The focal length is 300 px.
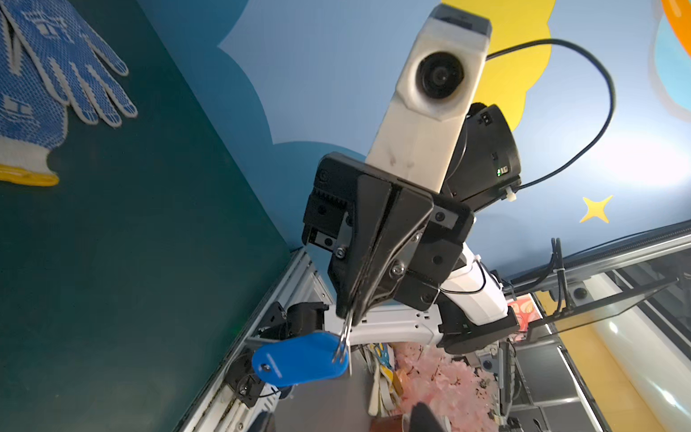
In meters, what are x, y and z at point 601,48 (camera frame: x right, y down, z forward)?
(0.440, -0.264, 0.559)

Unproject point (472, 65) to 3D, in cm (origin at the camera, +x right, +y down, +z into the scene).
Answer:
(5.3, -5.8, 13.4)

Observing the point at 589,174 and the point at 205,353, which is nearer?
the point at 205,353

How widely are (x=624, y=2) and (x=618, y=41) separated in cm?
5.1

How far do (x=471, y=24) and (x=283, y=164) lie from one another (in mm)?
630

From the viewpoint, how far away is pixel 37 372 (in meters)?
0.277

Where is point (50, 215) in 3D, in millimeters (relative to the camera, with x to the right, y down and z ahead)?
(-342, 0, 345)

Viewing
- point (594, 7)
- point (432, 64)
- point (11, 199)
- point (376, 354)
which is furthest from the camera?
point (376, 354)

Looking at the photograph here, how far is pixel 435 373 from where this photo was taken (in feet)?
3.141

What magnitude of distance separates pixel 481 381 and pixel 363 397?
395 millimetres

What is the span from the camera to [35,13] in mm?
422

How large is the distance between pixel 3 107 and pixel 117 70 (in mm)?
190

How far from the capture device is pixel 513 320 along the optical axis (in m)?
0.429

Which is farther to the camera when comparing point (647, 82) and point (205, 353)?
point (647, 82)

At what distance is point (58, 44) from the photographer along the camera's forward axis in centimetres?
43.4

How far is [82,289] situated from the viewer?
34.0 cm

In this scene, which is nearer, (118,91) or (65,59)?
(65,59)

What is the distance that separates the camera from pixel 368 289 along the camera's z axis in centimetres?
14.4

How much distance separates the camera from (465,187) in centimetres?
26.0

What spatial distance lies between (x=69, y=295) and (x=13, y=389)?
0.095 metres

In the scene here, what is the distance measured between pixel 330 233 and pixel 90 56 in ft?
1.691

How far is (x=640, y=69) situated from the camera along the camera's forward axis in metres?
0.558

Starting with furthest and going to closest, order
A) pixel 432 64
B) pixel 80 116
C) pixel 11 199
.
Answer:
pixel 80 116 → pixel 11 199 → pixel 432 64
